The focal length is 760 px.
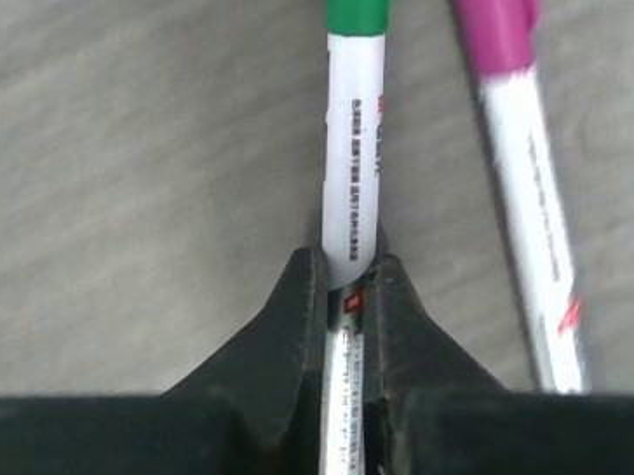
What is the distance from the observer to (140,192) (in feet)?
0.495

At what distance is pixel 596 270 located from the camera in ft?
0.488

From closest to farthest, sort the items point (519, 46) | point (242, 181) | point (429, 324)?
point (429, 324), point (519, 46), point (242, 181)

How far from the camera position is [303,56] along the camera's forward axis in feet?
0.449

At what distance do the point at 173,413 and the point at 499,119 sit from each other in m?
0.106

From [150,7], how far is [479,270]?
0.081 m

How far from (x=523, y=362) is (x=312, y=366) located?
3.19 inches

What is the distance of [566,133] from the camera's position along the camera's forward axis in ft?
0.453

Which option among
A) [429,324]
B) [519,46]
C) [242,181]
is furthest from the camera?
[242,181]

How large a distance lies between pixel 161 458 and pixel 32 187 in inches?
5.12

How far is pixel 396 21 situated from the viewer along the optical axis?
0.435 ft

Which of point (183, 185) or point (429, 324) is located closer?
point (429, 324)

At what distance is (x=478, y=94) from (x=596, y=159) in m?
0.026

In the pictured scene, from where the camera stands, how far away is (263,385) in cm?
8.3

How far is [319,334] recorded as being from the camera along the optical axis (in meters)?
0.104

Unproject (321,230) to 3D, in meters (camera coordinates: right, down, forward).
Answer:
(0.001, -0.002, 0.151)

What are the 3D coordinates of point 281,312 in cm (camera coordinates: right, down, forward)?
(-0.5, 1.0, 10.8)

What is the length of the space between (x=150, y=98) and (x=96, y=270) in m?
0.039

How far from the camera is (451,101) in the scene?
0.138 metres

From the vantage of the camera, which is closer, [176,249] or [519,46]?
[519,46]

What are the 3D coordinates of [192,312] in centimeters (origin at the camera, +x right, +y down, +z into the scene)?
(-2.6, 1.5, 16.1)

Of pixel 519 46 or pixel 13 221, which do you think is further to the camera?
pixel 13 221

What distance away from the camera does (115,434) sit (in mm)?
35
